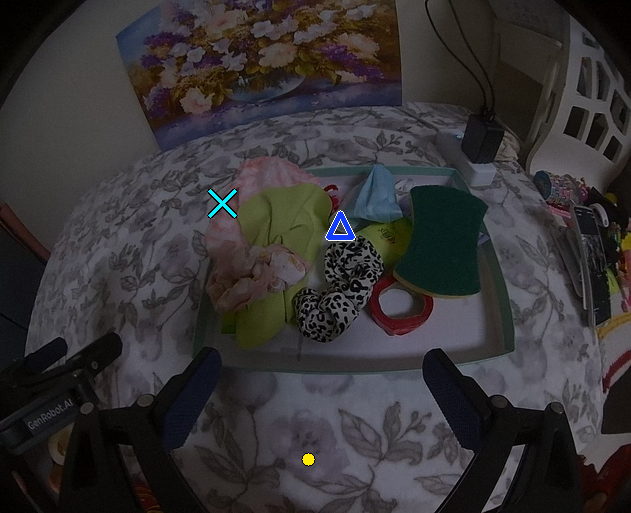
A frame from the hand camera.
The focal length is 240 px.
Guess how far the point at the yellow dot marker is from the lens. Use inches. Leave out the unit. 6.6
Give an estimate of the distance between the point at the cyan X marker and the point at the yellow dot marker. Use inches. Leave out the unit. 10.4
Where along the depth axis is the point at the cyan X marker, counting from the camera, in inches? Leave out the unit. 9.4
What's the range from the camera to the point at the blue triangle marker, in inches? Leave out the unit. 9.4
